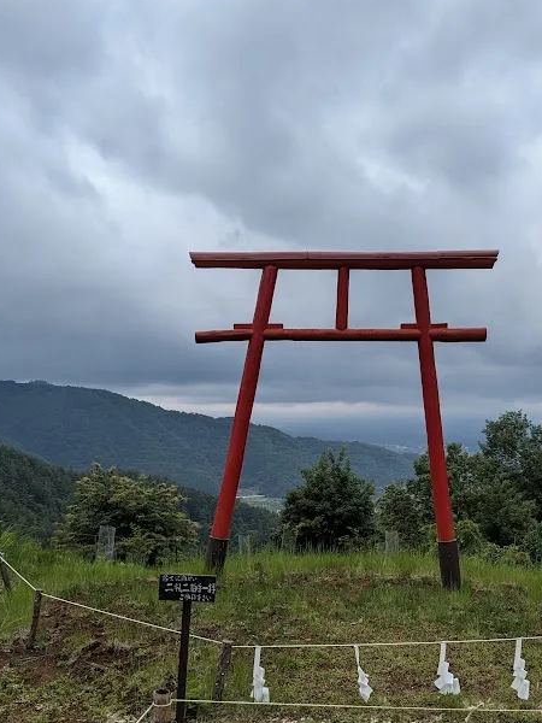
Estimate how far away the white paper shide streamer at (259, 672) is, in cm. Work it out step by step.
Endpoints: (259, 646), (259, 703)
Physical size ≈ 41.0 cm
Size in pixels = 703 − 646 = 57 px
Focal length ≈ 670 px
Depth = focal length × physical size / size in pixels = 670 × 41.0 / 57 = 481.9 cm
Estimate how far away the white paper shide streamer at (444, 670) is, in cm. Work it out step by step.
Endpoints: (442, 641), (453, 695)
Physical size ≈ 41.6 cm
Size in pixels = √((453 − 442)² + (695 − 641)²) = 55 px
Depth = focal length × physical size / size in pixels = 670 × 41.6 / 55 = 506.8 cm
